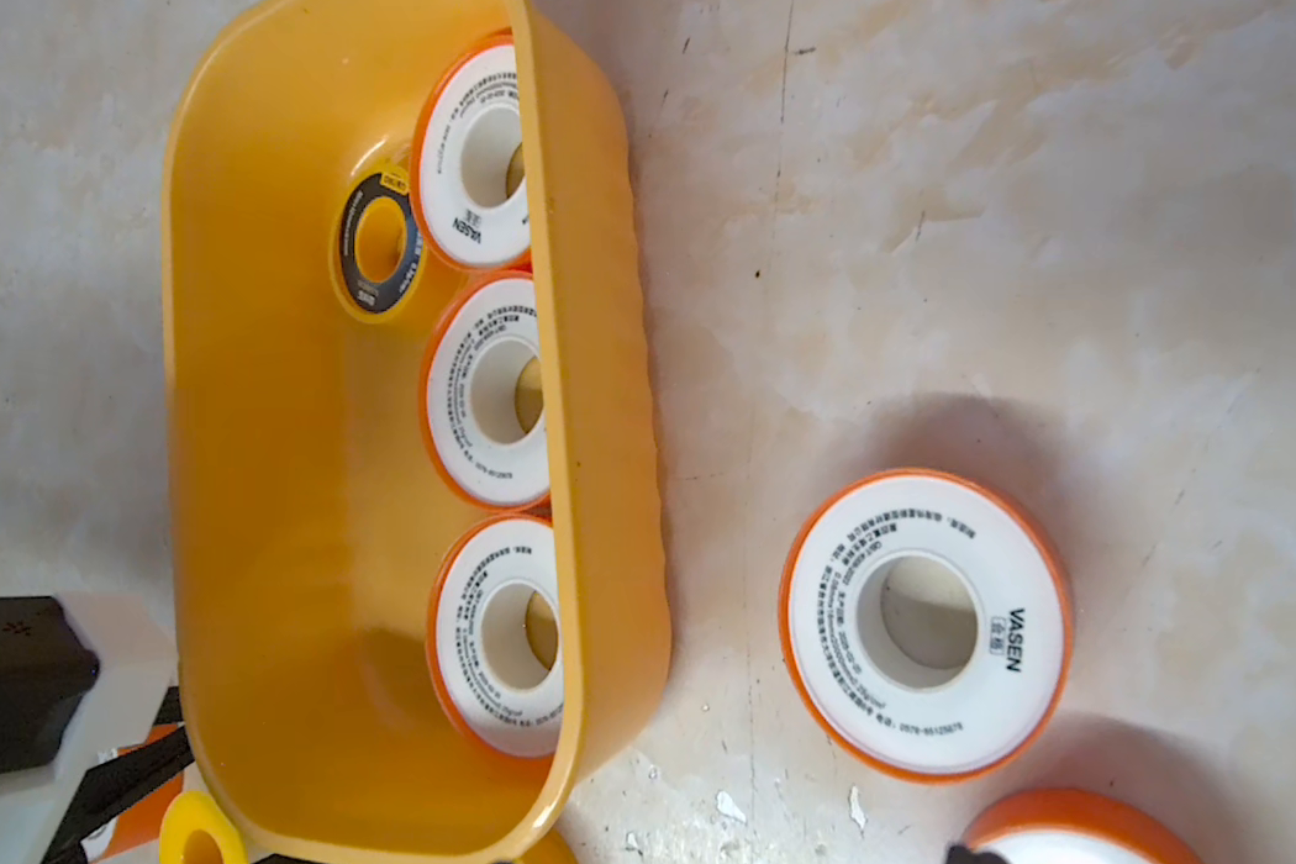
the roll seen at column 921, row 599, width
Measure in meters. 0.072
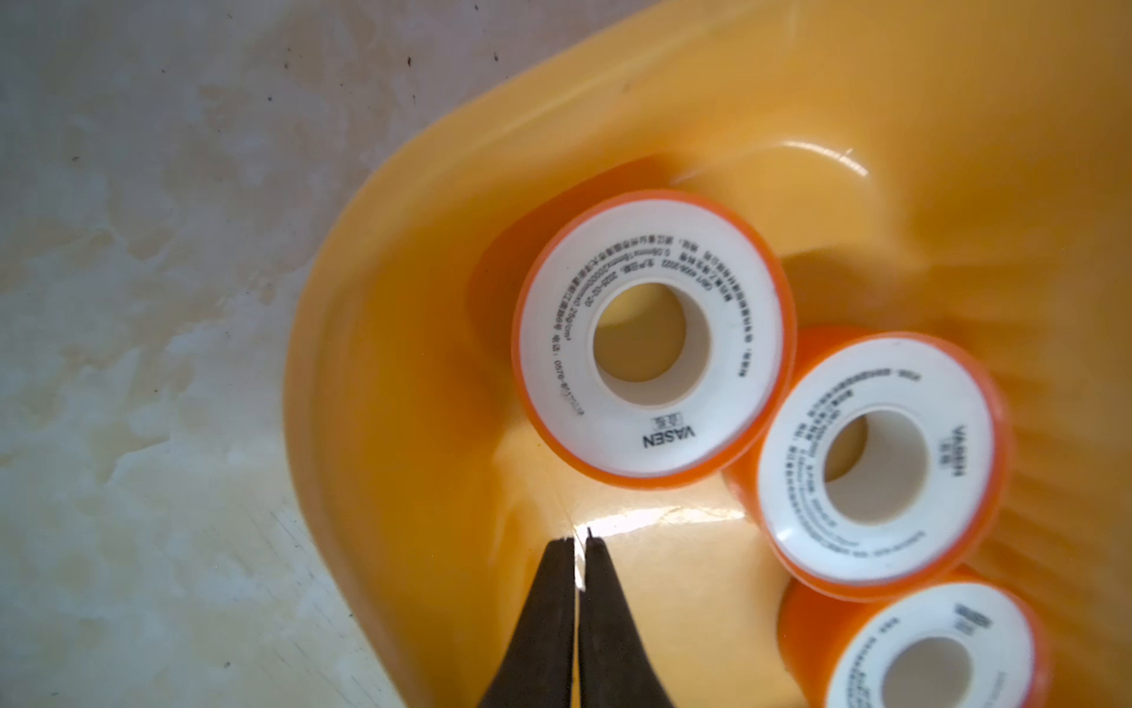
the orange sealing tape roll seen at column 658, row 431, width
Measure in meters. 0.070
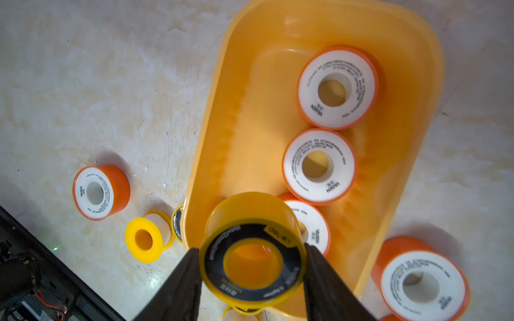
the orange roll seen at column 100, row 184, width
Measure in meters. 0.078
